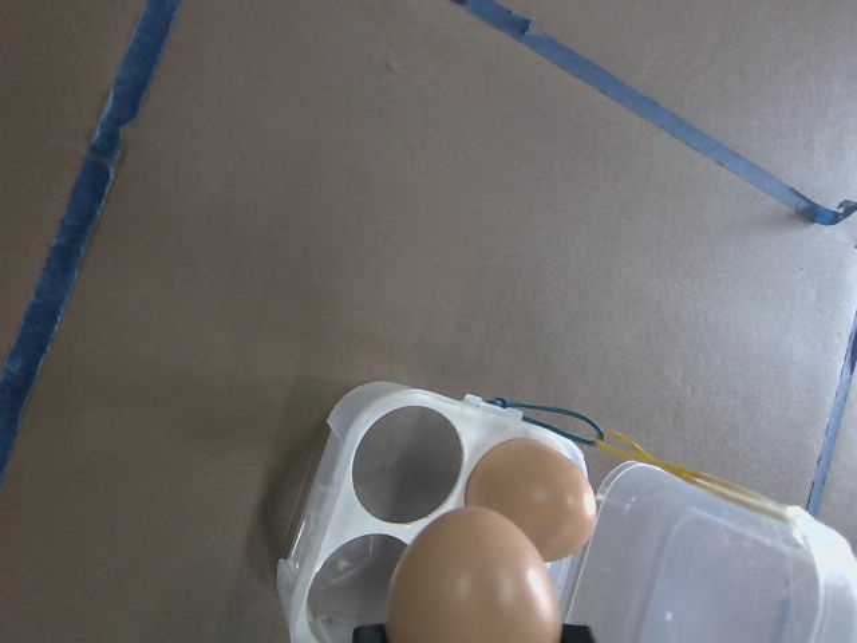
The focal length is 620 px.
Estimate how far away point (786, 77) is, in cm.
33.4
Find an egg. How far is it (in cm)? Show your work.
Pixel: (472, 582)
Endpoints: (394, 575), (548, 575)
Span in pixels = 548 - 394 = 154 px
Actual span: about 4.1 cm
Depth = focal length * actual span / span in pixels = 620 * 4.1 / 154 = 16.5 cm
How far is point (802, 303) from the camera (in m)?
0.349
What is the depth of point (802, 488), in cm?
35.6
